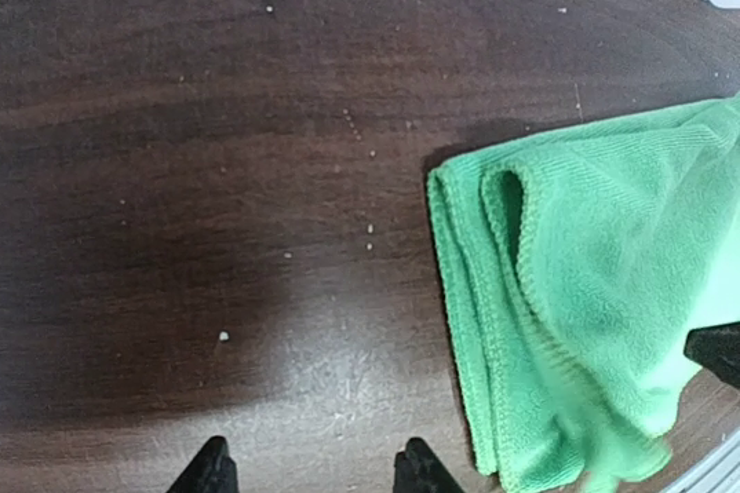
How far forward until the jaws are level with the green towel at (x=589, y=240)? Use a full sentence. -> The forward offset of the green towel at (x=589, y=240) from the gripper's fingertips along the gripper's pointing direction is 3.0 in.
